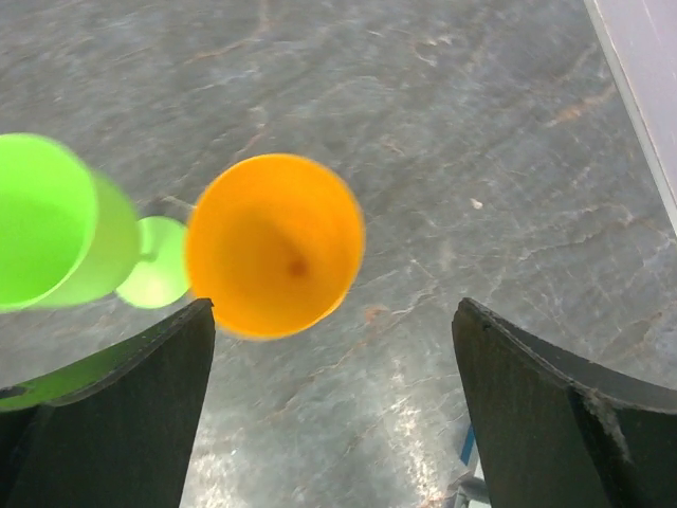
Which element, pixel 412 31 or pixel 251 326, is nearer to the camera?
pixel 251 326

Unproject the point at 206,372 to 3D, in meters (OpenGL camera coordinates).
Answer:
(-0.040, -0.036, -0.139)

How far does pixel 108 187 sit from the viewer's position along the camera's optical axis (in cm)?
23.9

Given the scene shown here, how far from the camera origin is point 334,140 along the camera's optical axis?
0.39 metres

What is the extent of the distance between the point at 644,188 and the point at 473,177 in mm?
144

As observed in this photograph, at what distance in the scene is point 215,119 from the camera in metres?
0.39

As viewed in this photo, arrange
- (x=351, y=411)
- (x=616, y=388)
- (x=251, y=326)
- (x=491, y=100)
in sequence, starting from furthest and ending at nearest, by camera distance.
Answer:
(x=491, y=100), (x=351, y=411), (x=251, y=326), (x=616, y=388)

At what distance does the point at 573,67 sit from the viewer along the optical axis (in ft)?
1.30

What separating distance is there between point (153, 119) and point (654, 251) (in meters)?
0.43

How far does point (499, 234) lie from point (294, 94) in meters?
0.21

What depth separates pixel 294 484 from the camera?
35.0 cm

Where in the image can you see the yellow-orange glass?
(275, 243)

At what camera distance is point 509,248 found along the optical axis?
0.37 metres

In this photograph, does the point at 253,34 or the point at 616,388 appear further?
the point at 253,34

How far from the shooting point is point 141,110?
15.47 inches

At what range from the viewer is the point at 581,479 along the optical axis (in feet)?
0.24

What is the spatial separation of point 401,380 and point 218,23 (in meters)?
0.34

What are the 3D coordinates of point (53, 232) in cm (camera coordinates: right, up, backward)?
(-17.4, 1.3, -27.8)
